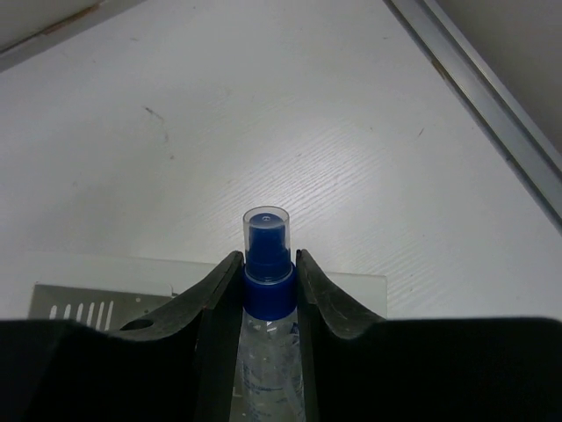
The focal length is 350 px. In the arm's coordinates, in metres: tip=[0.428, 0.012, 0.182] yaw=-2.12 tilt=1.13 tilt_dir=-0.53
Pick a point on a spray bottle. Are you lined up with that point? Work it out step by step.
Spray bottle: at (268, 259)
Going straight down, the gripper lands at: (270, 258)
Gap right in the picture ≈ 0.001 m
Gap up in the picture ≈ -0.003 m
Picture right, in the arm's axes = (cos(yaw), sin(yaw)) = (cos(-2.12), sin(-2.12)) = (-0.522, -0.853)
Picture up, in the arm's axes = (-sin(yaw), cos(yaw)) = (0.853, -0.522)
Move = gap right × picture right + gap up × picture up = 0.001 × (-0.522, -0.853) + (-0.003) × (0.853, -0.522) = (-0.003, 0.001) m
New position = tip + move = (0.428, 0.012) + (-0.003, 0.001) = (0.425, 0.013) m
Distance to move = √((-0.003)² + 0.001²) = 0.003 m
Lined up (within 0.02 m)? 0.003 < 0.02, so yes
